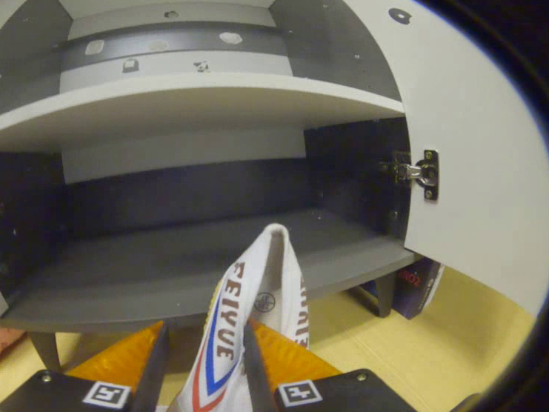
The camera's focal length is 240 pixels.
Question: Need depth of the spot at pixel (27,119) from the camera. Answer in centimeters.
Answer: 8.9

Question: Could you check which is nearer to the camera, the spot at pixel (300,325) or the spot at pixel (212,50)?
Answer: spot at pixel (300,325)

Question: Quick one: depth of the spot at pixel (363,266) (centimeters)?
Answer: 22.0

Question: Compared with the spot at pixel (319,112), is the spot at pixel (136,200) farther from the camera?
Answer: yes

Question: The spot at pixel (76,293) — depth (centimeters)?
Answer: 14.6

